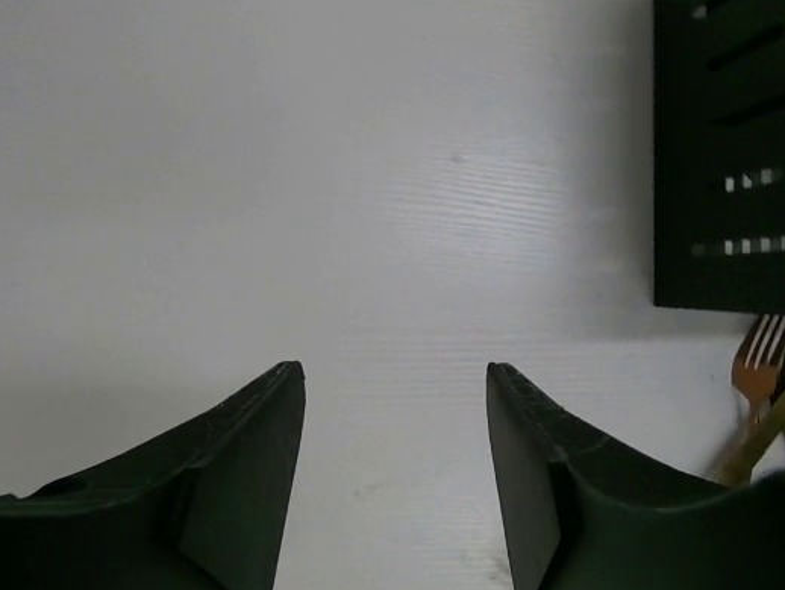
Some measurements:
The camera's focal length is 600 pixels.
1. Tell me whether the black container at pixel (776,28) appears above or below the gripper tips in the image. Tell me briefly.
The black container at pixel (776,28) appears above the gripper tips in the image.
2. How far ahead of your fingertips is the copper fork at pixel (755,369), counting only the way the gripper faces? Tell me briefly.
Around 119 mm to go.
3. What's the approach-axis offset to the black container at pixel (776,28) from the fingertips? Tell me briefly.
About 176 mm along the axis.
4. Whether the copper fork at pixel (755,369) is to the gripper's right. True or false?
True
